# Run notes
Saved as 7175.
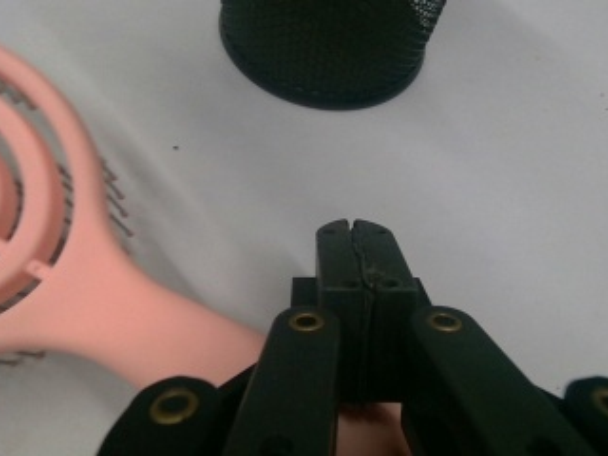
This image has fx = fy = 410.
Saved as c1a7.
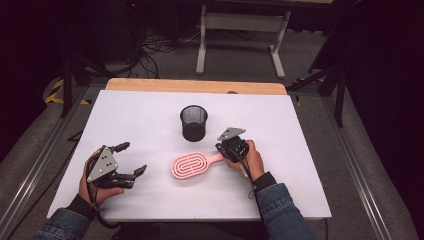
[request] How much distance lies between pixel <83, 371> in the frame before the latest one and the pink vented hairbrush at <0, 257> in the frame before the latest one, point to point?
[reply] 35 mm.
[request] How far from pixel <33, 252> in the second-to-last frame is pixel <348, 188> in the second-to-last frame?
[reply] 89 mm.
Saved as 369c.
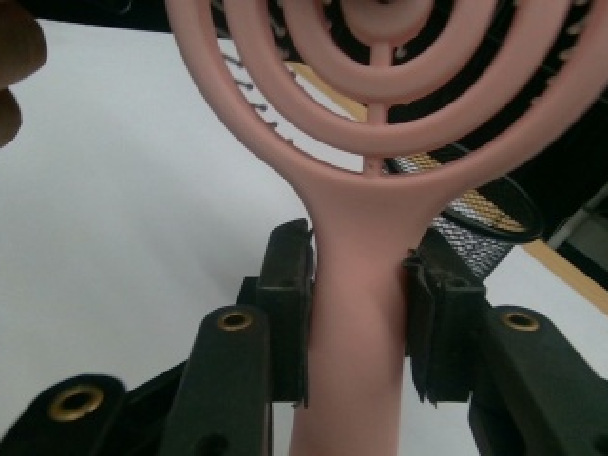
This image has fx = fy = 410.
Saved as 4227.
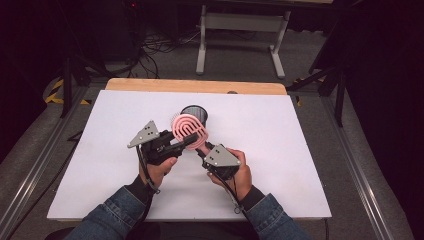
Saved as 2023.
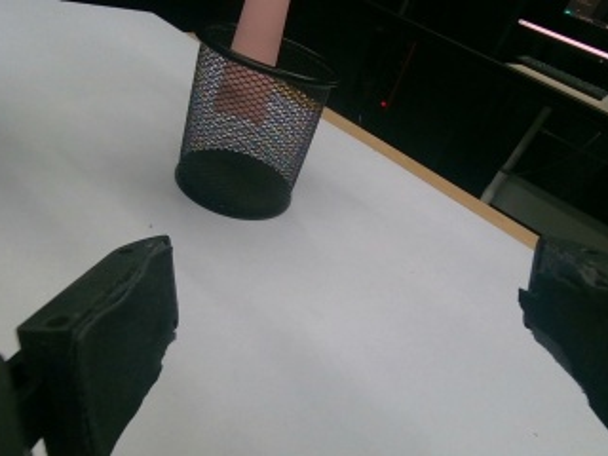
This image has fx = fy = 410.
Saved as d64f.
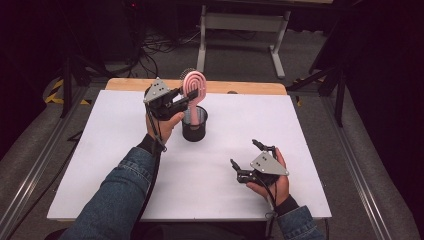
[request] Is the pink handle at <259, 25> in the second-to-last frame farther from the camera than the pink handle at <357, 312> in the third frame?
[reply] Yes.
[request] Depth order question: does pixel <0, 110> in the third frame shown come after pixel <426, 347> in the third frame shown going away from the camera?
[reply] Yes.
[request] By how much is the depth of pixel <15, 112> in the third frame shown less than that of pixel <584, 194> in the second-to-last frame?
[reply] 1460 mm.
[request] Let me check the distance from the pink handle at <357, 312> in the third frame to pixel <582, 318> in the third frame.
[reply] 339 mm.
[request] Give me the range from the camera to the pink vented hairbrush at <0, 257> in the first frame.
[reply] 87 mm.
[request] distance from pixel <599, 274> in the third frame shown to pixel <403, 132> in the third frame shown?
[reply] 2100 mm.
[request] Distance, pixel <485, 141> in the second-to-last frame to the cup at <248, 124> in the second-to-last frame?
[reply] 1605 mm.
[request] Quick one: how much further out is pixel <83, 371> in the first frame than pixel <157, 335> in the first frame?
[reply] 26 mm.
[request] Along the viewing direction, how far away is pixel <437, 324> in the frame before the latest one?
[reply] 247 mm.
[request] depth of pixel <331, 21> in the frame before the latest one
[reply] 1558 mm.
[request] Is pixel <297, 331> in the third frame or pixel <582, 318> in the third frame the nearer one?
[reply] Pixel <297, 331> in the third frame.
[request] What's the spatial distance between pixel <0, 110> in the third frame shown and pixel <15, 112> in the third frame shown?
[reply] 5 mm.
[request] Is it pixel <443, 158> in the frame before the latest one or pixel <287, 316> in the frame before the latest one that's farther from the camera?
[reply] Pixel <443, 158> in the frame before the latest one.
